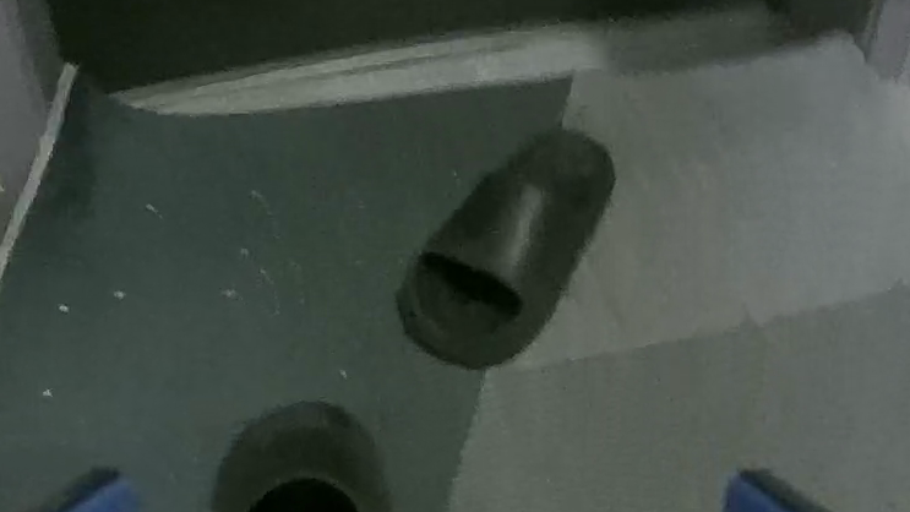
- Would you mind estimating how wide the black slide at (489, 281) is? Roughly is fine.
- Looks like 11 centimeters.
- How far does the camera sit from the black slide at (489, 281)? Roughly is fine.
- Looks like 75 centimeters.
